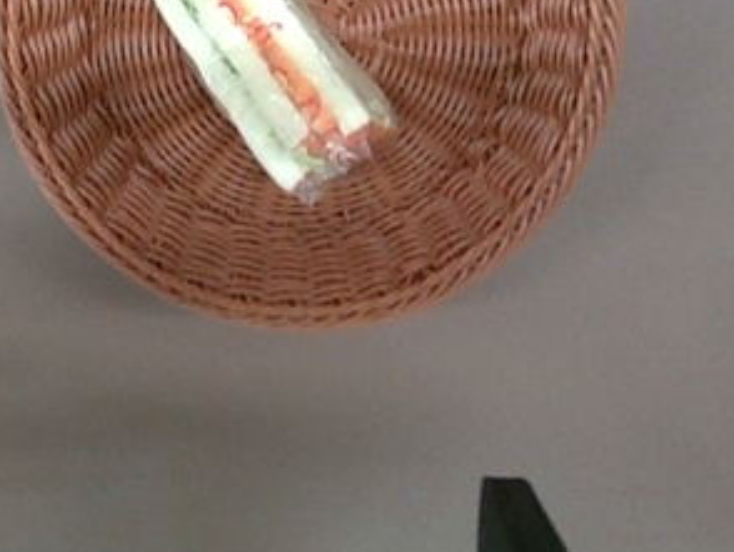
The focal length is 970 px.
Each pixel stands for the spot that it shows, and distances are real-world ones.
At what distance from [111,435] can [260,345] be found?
108mm

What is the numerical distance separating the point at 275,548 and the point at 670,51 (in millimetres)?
371

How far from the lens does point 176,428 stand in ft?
1.894

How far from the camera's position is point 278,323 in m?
0.496

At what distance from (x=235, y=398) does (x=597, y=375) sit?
21.0 cm

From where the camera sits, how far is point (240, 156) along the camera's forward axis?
502 millimetres

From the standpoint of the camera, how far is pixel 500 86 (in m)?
0.496

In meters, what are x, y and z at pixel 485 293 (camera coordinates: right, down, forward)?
(0.065, 0.009, 0.557)

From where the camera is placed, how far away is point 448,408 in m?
0.584

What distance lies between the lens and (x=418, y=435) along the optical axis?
590 millimetres

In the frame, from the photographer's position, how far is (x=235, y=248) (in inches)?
19.95

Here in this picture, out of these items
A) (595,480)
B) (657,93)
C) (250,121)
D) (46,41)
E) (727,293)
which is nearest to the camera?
(250,121)

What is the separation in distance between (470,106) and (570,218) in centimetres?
9.2

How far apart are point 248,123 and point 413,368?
0.226 metres

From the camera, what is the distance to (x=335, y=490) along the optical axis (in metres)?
0.601

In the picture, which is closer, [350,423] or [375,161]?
[375,161]

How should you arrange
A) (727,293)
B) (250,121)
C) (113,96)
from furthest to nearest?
(727,293) > (113,96) > (250,121)

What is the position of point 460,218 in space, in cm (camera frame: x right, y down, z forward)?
(4.7, -3.0, 50.0)

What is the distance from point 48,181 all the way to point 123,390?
156 millimetres

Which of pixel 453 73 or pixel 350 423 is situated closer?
pixel 453 73

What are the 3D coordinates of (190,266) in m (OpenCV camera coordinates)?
(-0.090, -0.005, 0.491)

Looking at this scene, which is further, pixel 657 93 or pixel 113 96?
pixel 657 93

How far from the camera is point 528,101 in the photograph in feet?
1.599
